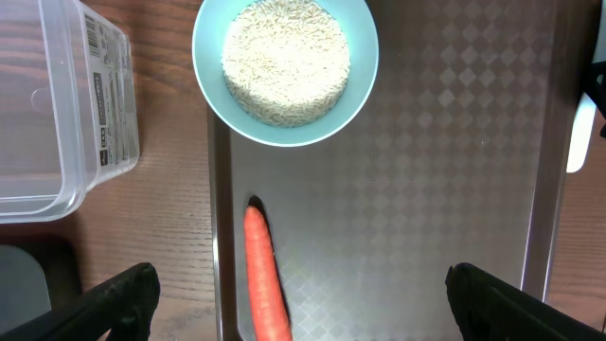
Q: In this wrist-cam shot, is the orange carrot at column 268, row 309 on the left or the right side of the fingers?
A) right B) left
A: B
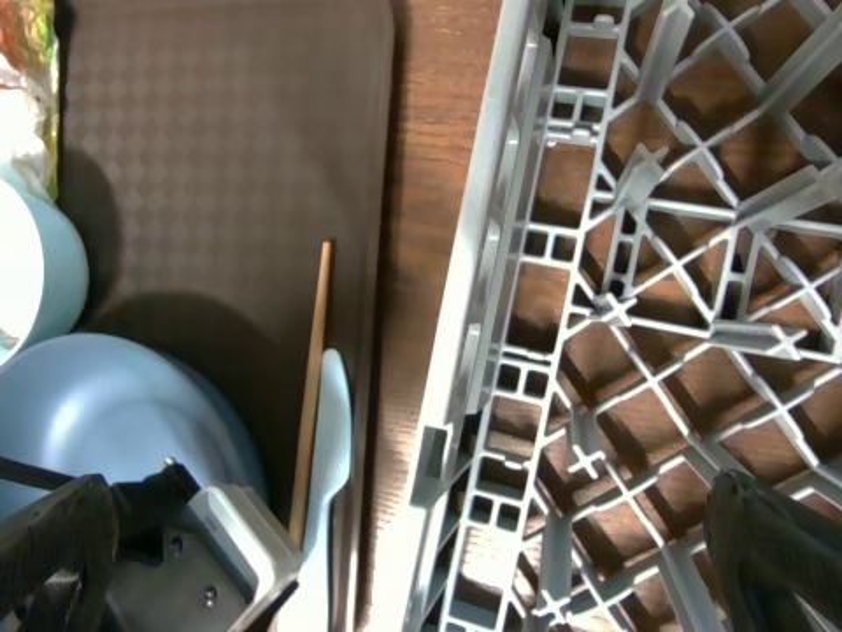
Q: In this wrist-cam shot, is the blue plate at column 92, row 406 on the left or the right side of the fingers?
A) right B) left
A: B
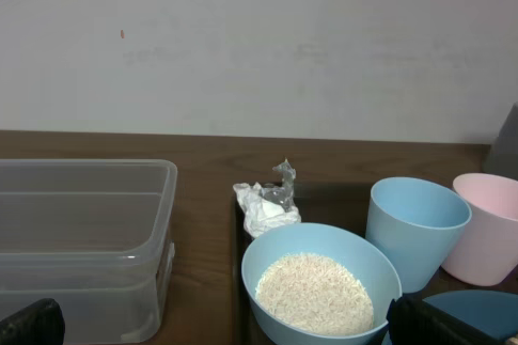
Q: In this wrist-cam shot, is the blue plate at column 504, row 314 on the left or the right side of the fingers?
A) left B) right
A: B
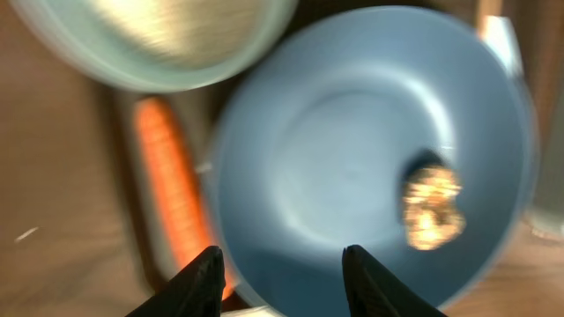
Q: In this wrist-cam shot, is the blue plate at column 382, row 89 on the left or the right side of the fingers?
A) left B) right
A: B
